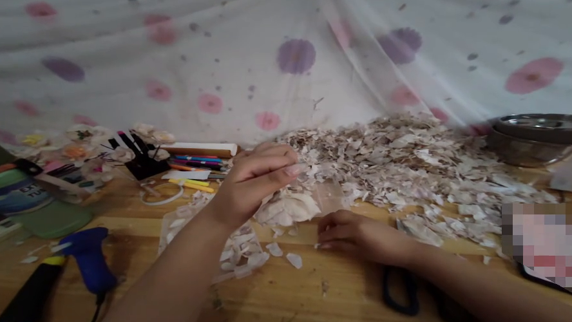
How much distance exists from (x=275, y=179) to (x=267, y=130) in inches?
18.86

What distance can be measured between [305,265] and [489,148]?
0.597 meters

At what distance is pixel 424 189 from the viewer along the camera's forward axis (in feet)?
1.332

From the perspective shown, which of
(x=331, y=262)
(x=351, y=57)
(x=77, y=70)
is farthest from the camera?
(x=77, y=70)

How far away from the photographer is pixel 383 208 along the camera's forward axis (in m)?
0.393

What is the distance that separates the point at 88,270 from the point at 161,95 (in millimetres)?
542

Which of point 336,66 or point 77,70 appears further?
point 77,70

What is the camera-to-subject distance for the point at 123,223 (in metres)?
0.407

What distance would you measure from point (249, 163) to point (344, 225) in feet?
0.662

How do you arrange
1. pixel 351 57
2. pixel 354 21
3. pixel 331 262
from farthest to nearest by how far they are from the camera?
pixel 351 57
pixel 354 21
pixel 331 262

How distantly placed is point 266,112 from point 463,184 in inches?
19.93

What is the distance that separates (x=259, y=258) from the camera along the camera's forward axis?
0.310 meters

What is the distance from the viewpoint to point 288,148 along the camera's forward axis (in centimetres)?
19.5

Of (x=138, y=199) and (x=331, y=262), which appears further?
(x=138, y=199)

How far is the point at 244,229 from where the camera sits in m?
0.355

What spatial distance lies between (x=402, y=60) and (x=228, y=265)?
62.5 centimetres

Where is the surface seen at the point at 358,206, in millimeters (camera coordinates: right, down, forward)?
(141, 117, 400)

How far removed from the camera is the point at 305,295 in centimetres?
26.4

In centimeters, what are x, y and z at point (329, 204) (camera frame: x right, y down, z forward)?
(8.7, 11.5, 41.2)

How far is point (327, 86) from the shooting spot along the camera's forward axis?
507 mm

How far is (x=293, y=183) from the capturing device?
1.560 ft

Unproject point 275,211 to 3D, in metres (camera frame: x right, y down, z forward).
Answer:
(-0.007, 0.046, 0.140)

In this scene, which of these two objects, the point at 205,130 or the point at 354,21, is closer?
the point at 354,21
